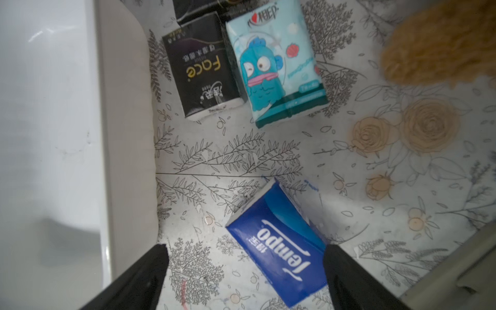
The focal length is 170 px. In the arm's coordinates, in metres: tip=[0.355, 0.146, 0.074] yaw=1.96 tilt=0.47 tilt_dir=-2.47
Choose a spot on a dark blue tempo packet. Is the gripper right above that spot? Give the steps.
Dark blue tempo packet: at (267, 226)
Where the gripper would land: (253, 228)
Gap right in the picture ≈ 0.011 m
Gap up in the picture ≈ 0.001 m
Picture right, in the arm's axes = (cos(yaw), sin(yaw)) = (cos(1.96), sin(1.96)) = (-0.379, 0.925)
Picture up, in the arm's axes = (-sin(yaw), cos(yaw)) = (-0.925, -0.379)
Move = gap right × picture right + gap up × picture up = 0.011 × (-0.379, 0.925) + 0.001 × (-0.925, -0.379) = (-0.005, 0.010) m
Goal = tip + move = (0.355, 0.146) + (-0.005, 0.010) = (0.350, 0.156) m
Distance to move = √((-0.005)² + 0.010²) = 0.011 m
Lined up (within 0.02 m)? 0.011 < 0.02, so yes
